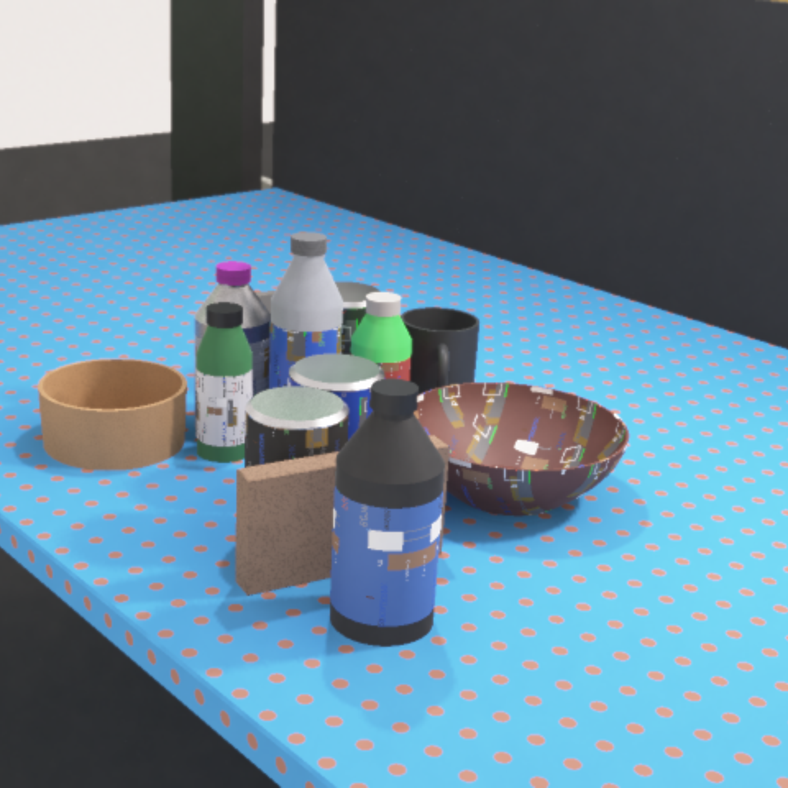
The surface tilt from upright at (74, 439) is 3 deg.
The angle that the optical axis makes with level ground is 21 deg.
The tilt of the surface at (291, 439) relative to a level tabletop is 90 deg.
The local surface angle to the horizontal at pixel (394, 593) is 90 deg.
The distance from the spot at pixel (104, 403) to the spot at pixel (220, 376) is 6 inches.
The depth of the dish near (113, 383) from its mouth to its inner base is 2 inches.
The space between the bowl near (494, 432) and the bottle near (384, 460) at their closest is 4 inches.
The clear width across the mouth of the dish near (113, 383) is 5 inches.
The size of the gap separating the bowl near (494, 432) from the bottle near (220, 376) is 5 inches.
